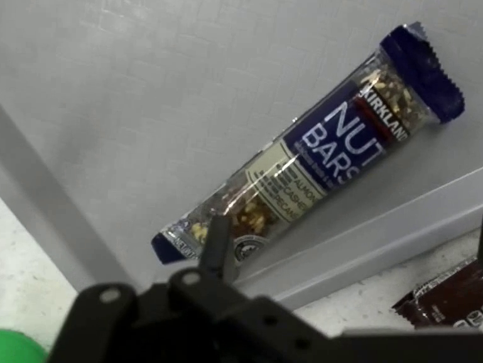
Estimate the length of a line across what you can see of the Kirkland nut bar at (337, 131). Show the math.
True size: about 16.1 cm
Edge pixels: (156, 253), (439, 64)
Apparent size = sqrt((439 - 156)^2 + (253 - 64)^2) = 340 px
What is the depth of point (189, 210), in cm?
23.1
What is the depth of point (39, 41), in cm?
20.4
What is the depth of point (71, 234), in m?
0.228
